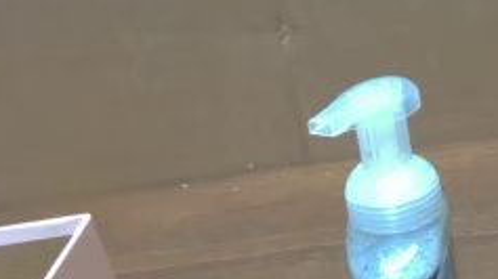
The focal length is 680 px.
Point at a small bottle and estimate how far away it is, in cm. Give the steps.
Position in the image: (400, 256)
Endpoints: (351, 275), (449, 251)
Size in the image = √((449 - 351)² + (275 - 251)²) = 101 px
True size ≈ 4.4 cm
Depth = focal length × true size / size in the image = 680 × 4.4 / 101 = 29.6 cm
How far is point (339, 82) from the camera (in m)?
0.603
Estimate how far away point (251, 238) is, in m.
0.539
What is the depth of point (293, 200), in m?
0.585
